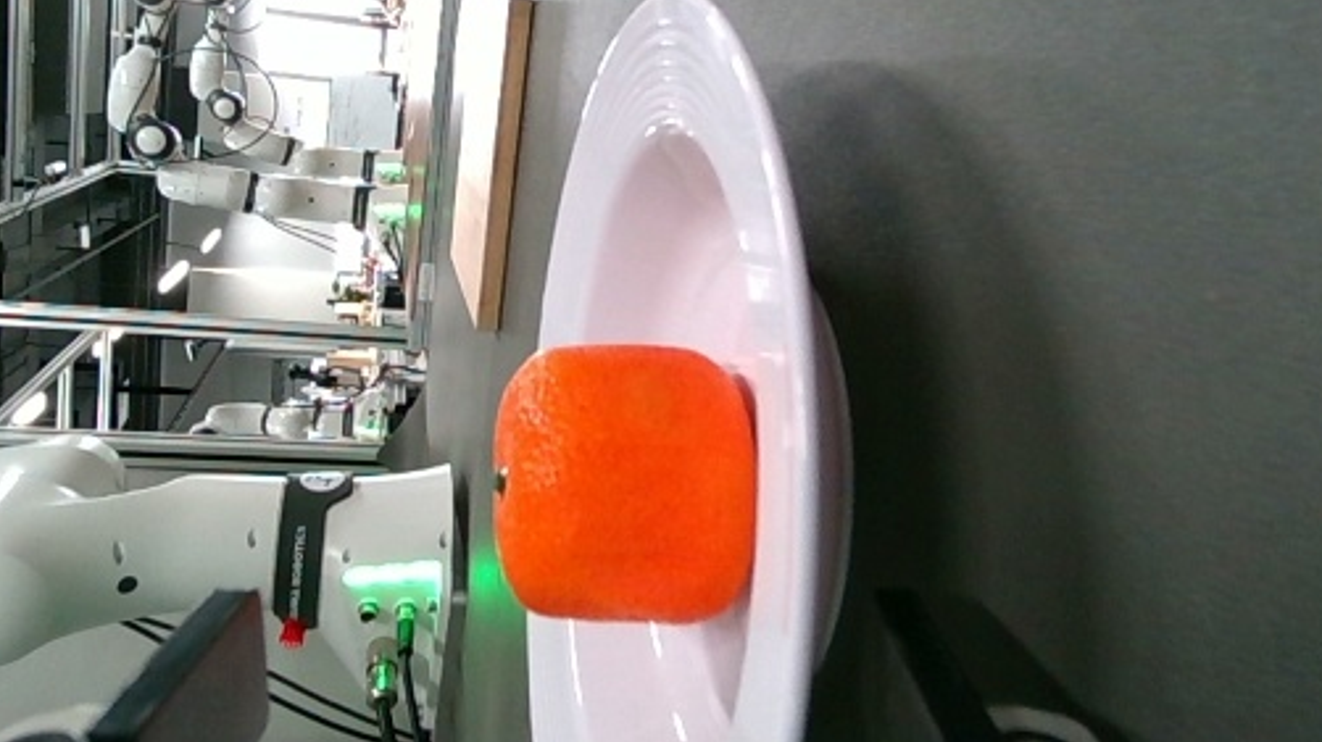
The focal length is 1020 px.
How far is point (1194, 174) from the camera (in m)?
0.12
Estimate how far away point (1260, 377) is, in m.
0.11
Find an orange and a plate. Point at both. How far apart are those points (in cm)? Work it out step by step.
Orange: pixel (622, 456), depth ≈ 21.6 cm
Plate: pixel (664, 722), depth ≈ 24.5 cm
Difference in the image plane ≈ 7.1 cm
Depth difference = 24.5 - 21.6 = 2.9 cm
Straight-line distance = √(difference in the image plane² + depth difference²) = √(7.1² + 2.9²) = 7.7 cm
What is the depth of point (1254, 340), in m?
0.11
